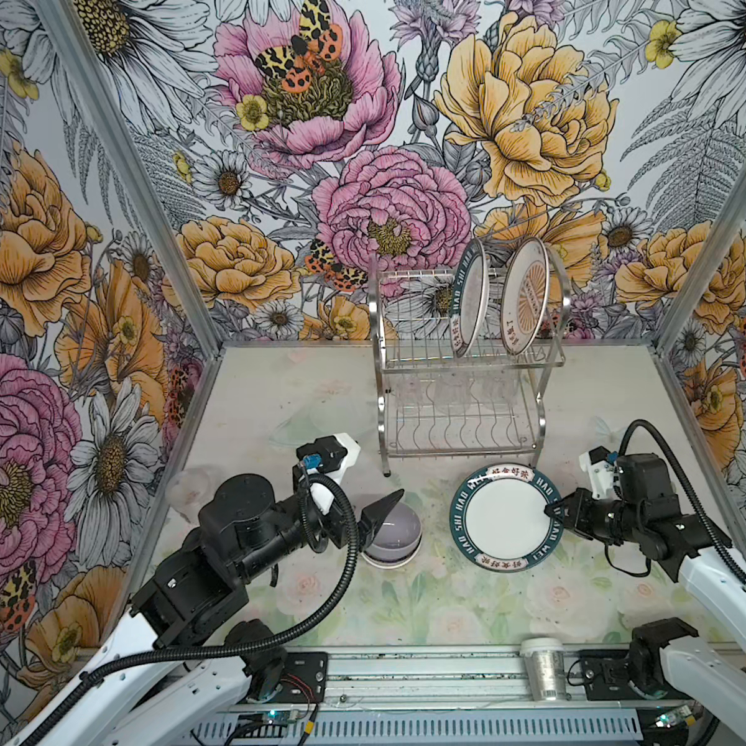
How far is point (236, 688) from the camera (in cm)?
62.1
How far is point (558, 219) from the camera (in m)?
1.029
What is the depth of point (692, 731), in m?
0.707
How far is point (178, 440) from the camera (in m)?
1.109
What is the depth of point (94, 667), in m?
0.437
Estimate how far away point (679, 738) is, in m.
0.704
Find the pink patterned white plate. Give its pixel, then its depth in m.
(522, 312), 0.858 m
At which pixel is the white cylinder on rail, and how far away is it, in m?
(545, 669), 0.722 m
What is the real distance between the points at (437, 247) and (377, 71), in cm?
36.3
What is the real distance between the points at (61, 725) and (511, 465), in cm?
69.1
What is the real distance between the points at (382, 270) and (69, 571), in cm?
82.8
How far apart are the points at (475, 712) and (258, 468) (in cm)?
61.8
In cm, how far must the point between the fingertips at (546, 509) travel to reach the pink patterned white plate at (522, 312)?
35.3
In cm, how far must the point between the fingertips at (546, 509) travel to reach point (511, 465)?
10.1
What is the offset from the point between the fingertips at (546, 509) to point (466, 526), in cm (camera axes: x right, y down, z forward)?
-13.8, 3.5, 1.9
